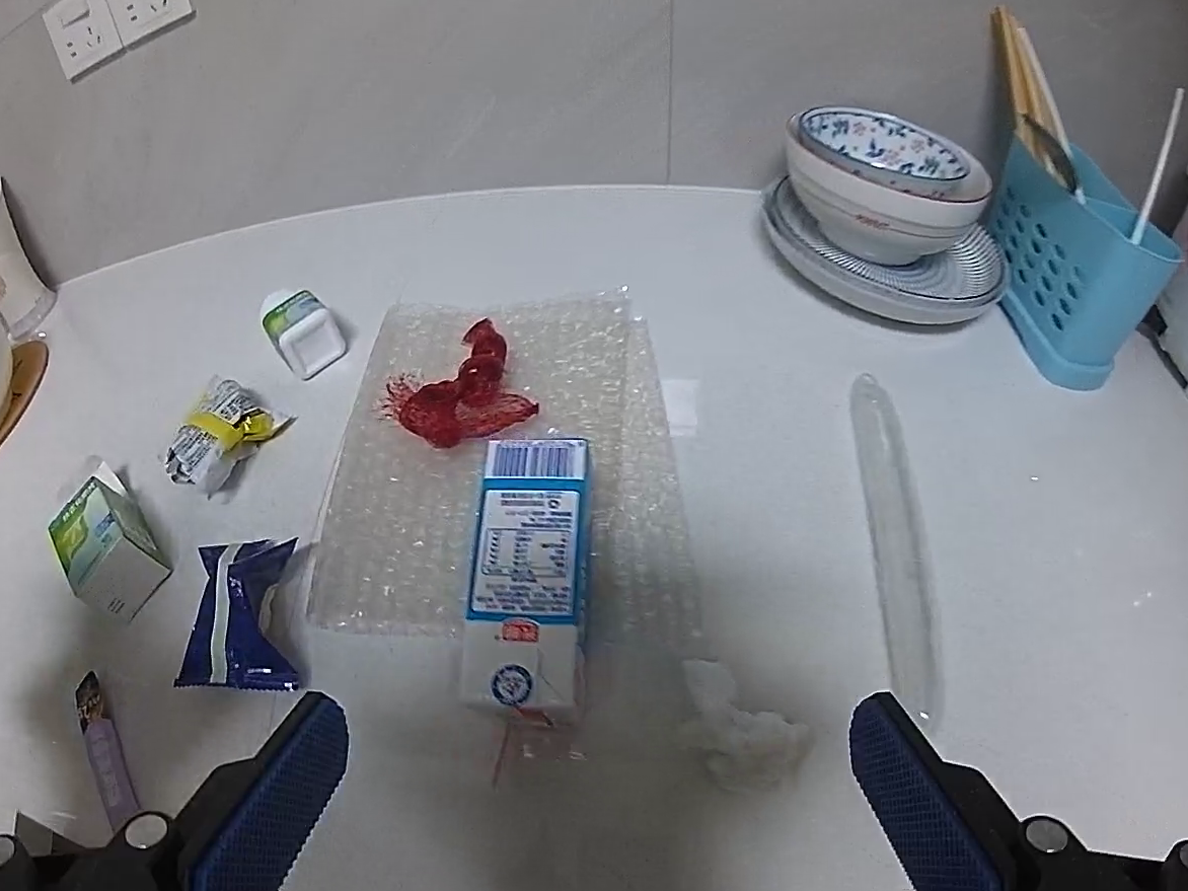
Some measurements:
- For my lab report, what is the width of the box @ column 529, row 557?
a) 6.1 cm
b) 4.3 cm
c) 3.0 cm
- b
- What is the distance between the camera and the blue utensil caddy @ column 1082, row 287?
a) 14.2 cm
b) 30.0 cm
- b
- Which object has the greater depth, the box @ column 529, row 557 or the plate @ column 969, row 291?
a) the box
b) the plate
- b
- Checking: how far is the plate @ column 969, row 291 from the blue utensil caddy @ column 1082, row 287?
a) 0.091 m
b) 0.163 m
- a
